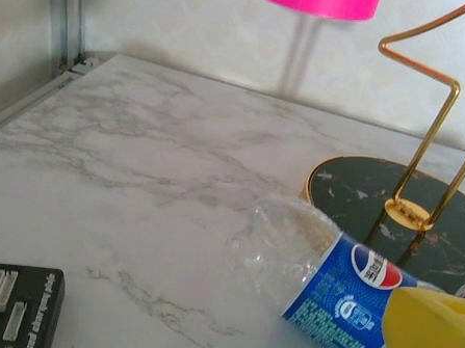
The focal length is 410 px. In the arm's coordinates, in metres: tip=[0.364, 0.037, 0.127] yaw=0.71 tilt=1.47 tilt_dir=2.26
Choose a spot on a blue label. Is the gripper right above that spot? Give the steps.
Blue label: at (343, 298)
Where the gripper would land: below the image
Offset right in the image ≈ 0.087 m
Offset up in the image ≈ 0.063 m
Image right, in the arm's axes = (cos(yaw), sin(yaw)) = (cos(0.71), sin(0.71)) = (0.758, 0.652)
Image up, in the arm's axes = (-sin(yaw), cos(yaw)) = (-0.652, 0.758)
Move = offset right * image right + offset up * image up = 0.087 * (0.758, 0.652) + 0.063 * (-0.652, 0.758) = (0.025, 0.104) m
Goal = tip + move = (0.364, 0.037) + (0.025, 0.104) = (0.389, 0.141) m
Length of the move = sqrt(0.025^2 + 0.104^2) = 0.107 m
Lined up (within 0.02 m)? 0.107 >= 0.02, so no
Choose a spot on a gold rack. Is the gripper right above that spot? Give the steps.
Gold rack: at (427, 218)
Where the gripper would land: below the image
Offset right in the image ≈ 0.193 m
Offset up in the image ≈ 0.163 m
Image right, in the arm's axes = (cos(yaw), sin(yaw)) = (cos(0.71), sin(0.71)) = (0.758, 0.652)
Image up, in the arm's axes = (-sin(yaw), cos(yaw)) = (-0.652, 0.758)
Move = offset right * image right + offset up * image up = 0.193 * (0.758, 0.652) + 0.163 * (-0.652, 0.758) = (0.040, 0.249) m
Goal = tip + move = (0.364, 0.037) + (0.040, 0.249) = (0.404, 0.286) m
Length of the move = sqrt(0.040^2 + 0.249^2) = 0.252 m
Lined up (within 0.02 m)? 0.252 >= 0.02, so no
